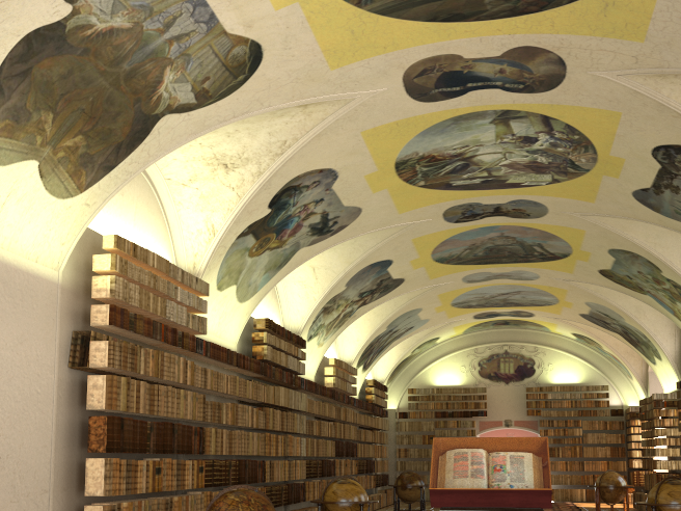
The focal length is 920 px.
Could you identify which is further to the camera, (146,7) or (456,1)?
(456,1)

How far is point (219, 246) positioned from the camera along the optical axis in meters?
16.5

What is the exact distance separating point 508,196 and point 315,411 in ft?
26.3

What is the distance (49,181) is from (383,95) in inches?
221

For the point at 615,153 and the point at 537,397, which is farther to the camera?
the point at 537,397

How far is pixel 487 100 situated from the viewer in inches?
598

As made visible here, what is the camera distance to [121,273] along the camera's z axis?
12.7m

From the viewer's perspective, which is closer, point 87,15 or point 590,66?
point 87,15

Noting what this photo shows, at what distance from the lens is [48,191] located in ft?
36.8

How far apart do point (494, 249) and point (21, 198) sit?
16.9m

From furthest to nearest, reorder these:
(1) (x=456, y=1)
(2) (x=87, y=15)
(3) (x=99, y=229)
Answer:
(3) (x=99, y=229) > (1) (x=456, y=1) > (2) (x=87, y=15)

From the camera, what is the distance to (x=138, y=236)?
14953mm

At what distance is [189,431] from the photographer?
14905mm

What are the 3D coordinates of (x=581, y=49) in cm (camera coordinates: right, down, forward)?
(335, -285, 1312)

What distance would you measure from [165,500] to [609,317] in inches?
847

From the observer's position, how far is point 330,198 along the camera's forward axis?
717 inches

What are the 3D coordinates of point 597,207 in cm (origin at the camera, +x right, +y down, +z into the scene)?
(559, -104, 2030)

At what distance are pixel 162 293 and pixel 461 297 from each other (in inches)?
767

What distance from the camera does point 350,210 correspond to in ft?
63.4

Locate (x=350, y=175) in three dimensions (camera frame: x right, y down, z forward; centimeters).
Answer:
(18, -150, 1747)

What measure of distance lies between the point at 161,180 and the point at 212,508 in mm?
6958

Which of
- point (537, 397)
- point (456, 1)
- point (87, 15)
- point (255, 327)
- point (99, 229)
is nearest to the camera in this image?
point (87, 15)

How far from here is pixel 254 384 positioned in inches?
742
